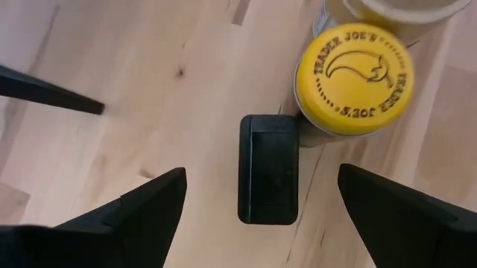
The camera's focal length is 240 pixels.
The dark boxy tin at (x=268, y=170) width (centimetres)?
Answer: 3.1 centimetres.
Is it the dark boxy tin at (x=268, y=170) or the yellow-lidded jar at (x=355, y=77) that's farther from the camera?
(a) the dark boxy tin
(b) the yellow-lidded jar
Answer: (a) the dark boxy tin
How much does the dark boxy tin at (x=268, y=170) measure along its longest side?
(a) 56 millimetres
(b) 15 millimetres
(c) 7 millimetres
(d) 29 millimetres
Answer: (a) 56 millimetres
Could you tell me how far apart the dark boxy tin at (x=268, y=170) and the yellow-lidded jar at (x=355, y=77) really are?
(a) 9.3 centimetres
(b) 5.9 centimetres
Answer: (b) 5.9 centimetres
